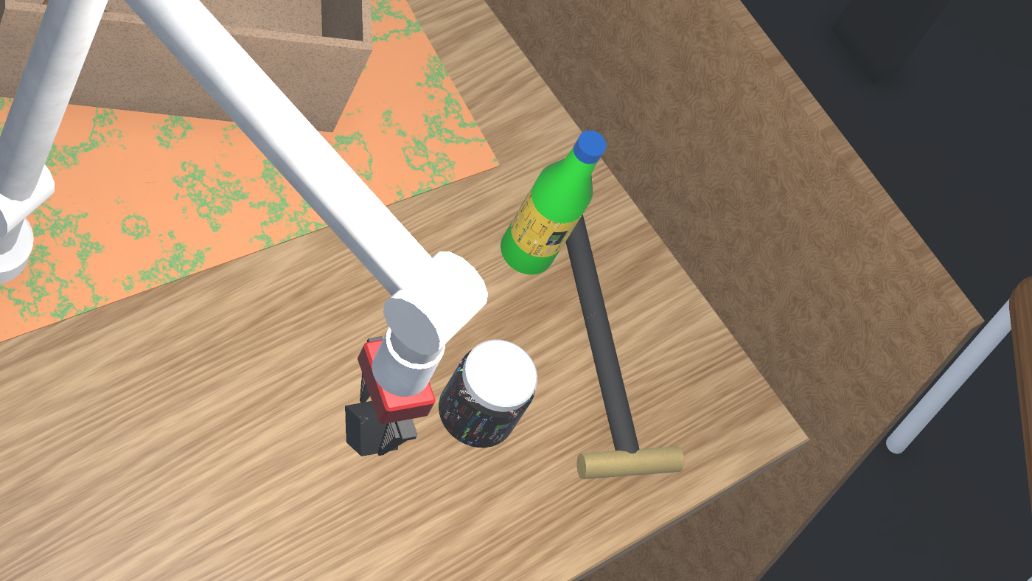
* **distance camera to the bottle at (553, 207):** 3.67 metres
* **lens-to-block at (363, 428) distance:** 3.32 metres
* **range to the jar at (488, 394):** 3.59 metres
* **the hammer at (610, 380) depth:** 3.73 metres
* **point (517, 577) depth from viewpoint:** 3.62 metres
